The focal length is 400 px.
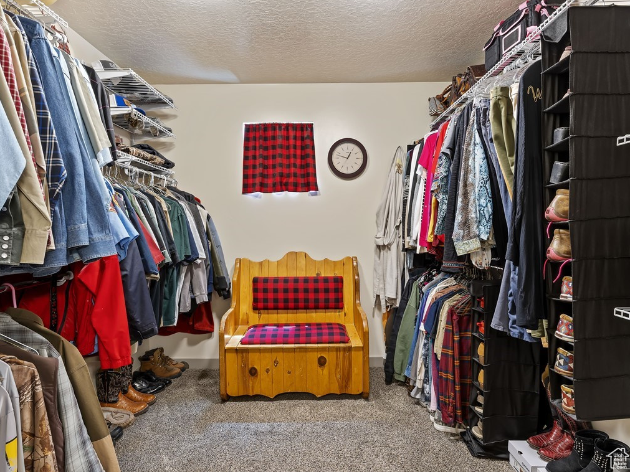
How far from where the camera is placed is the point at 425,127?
3.50 metres

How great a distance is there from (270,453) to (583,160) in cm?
196

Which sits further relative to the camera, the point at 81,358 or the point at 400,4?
the point at 400,4

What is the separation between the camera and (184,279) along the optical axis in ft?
9.29

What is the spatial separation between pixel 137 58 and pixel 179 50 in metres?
0.38

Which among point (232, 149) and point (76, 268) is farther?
point (232, 149)

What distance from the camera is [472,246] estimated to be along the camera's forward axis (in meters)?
1.87

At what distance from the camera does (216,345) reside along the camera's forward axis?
350 centimetres

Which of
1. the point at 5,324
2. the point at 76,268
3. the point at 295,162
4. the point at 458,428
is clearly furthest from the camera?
the point at 295,162

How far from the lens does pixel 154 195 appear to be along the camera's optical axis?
104 inches

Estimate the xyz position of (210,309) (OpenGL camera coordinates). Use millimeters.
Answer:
(-901, -630, -3405)

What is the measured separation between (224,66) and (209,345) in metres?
2.35

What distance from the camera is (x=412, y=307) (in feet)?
9.38

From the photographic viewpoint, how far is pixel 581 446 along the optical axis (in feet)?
5.15

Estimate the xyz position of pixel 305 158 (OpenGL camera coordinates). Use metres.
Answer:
(-0.09, 0.68, -3.48)

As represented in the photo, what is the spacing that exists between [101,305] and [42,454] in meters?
0.71

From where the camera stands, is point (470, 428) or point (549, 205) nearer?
point (549, 205)

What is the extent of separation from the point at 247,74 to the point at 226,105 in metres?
0.36

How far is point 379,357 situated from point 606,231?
2.49m

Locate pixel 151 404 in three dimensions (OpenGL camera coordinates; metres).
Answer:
(-1.13, -1.16, -2.72)

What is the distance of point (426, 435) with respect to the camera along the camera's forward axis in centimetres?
226

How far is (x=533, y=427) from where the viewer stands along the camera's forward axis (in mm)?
1984

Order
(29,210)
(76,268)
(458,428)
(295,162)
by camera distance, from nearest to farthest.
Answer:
(29,210) → (76,268) → (458,428) → (295,162)
